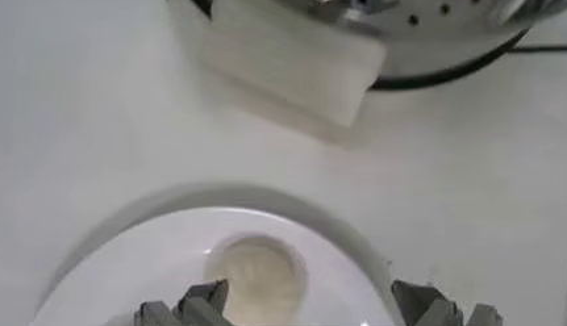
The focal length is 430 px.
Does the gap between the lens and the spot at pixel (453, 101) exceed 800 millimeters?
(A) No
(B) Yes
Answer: (A)
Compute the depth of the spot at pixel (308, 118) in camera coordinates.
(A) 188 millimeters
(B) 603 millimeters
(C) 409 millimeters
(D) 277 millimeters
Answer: (C)
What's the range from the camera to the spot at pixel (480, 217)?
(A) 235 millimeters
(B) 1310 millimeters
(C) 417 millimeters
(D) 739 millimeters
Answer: (C)
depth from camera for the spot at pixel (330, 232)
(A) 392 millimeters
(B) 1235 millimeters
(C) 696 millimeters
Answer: (A)
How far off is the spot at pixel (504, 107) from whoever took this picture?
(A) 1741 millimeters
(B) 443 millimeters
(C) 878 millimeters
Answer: (B)
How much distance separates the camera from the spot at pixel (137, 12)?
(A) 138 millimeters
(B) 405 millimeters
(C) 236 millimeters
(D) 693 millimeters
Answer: (B)
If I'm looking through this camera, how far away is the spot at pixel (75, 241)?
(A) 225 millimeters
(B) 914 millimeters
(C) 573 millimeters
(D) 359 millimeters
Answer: (D)
